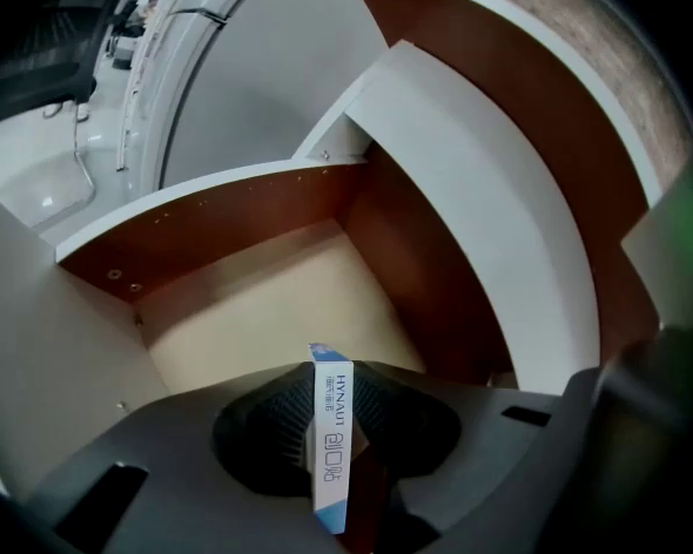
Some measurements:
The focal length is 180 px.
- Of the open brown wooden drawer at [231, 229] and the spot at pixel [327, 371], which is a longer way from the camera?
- the open brown wooden drawer at [231, 229]
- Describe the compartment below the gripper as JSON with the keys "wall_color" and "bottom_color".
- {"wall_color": "reddish brown", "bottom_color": "beige"}
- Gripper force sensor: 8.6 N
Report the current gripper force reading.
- 8.6 N
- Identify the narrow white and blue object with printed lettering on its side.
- It is a small box with HYNAUT and Chinese characters printed on it.
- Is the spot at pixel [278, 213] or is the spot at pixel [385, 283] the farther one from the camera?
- the spot at pixel [385, 283]
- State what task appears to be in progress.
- The gripper is holding a small box over an open drawer, seemingly to put it in or take it out.
